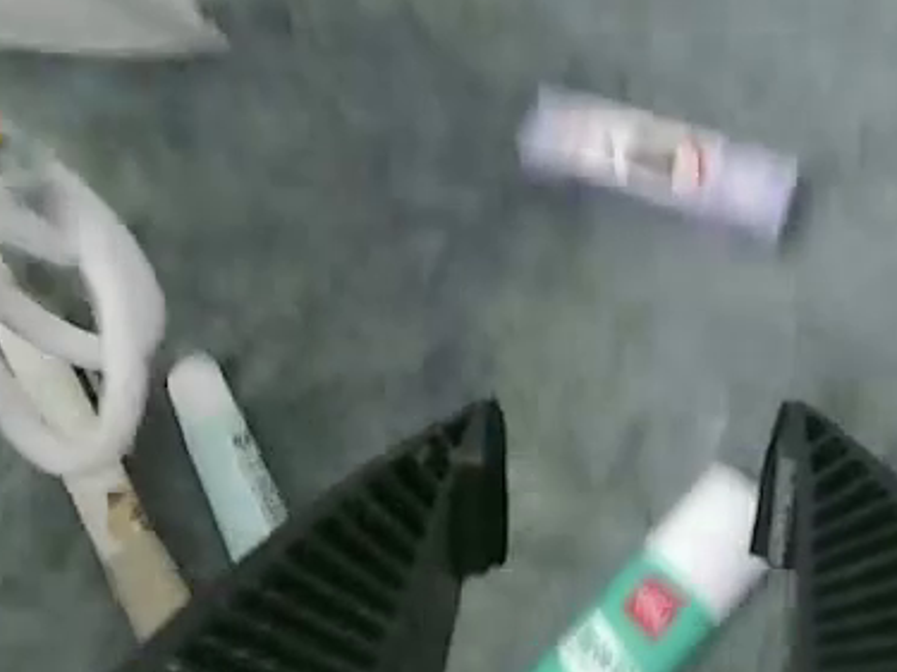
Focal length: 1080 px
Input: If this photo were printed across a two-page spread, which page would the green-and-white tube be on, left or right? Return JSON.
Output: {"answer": "right"}
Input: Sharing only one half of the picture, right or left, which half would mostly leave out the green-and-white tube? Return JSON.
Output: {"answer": "left"}
